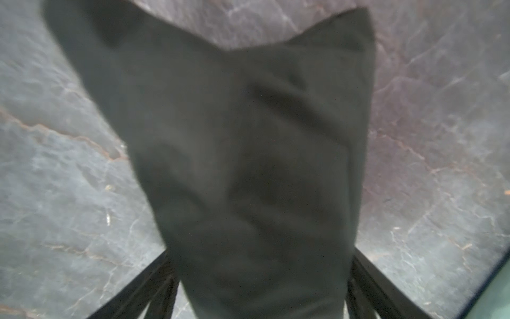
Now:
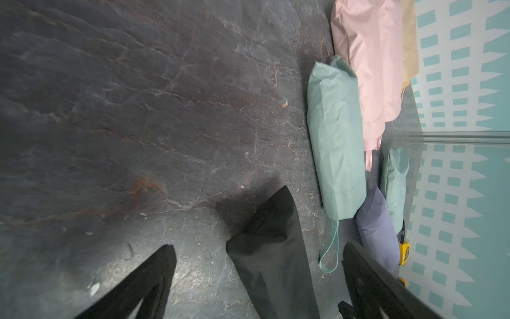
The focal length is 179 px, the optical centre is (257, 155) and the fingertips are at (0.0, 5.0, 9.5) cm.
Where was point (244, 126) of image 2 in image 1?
[421, 194]
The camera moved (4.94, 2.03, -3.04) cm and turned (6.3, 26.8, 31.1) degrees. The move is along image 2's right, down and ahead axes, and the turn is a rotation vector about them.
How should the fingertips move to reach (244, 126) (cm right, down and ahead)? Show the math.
In image 1: (421, 194)
Lens distortion: small
Corrected for the turn = (421, 194) rotated by (-6.3, -26.8, -31.1) degrees = (312, 152)
Disparity in x = 312 - 244 = 68 px
Pixels from centre = 312 - 257 = 55 px
Depth = (focal length × move right - pixels from centre × move ahead) / disparity = (179 × 4.94 - 55 × (-3.04)) / 68 = (884.26 - (-167.2)) / 68 = 1051.46 / 68 = 15.5 cm
Right of the camera ≈ -1.1 cm
Down from the camera ≈ -2.3 cm
From the fingertips = (right, down, depth) - fingertips = (-1.1, -2.3, 15.5) - (0.0, 5.0, 9.5) = (-1.1, -7.3, 6.0) cm
If I closed now, would that point be between the fingertips? no
